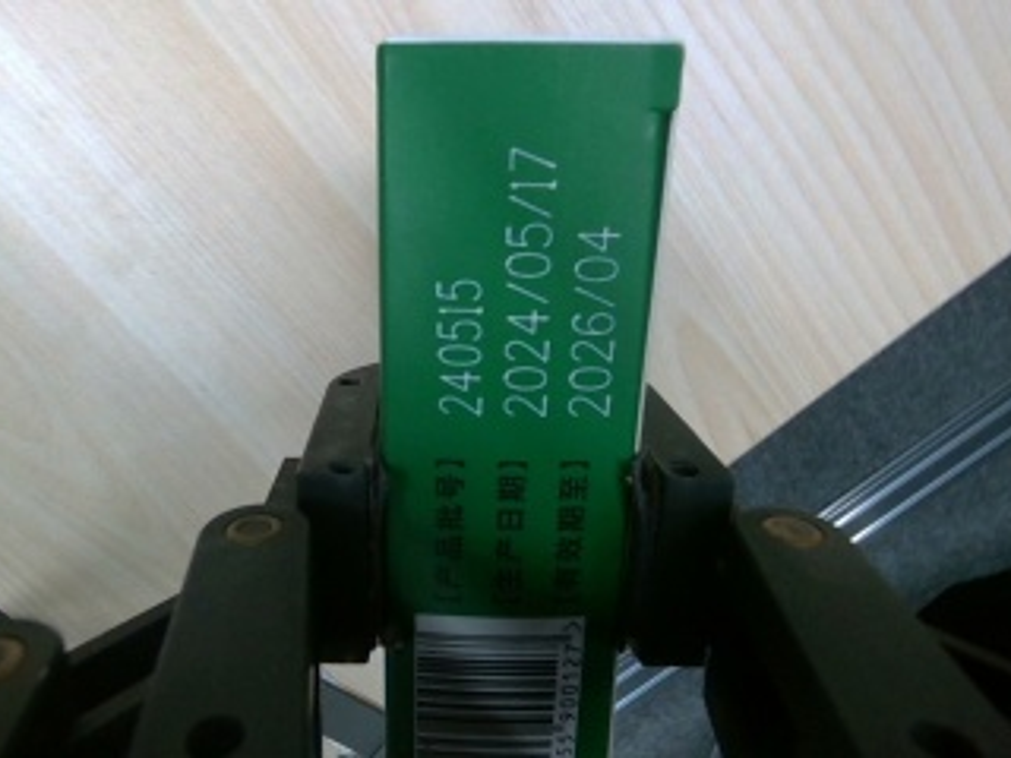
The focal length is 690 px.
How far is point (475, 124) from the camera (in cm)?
6.7
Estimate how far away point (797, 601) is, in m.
0.061
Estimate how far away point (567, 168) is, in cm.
6.8
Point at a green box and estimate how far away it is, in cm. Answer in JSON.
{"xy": [522, 121], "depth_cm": 6.7}
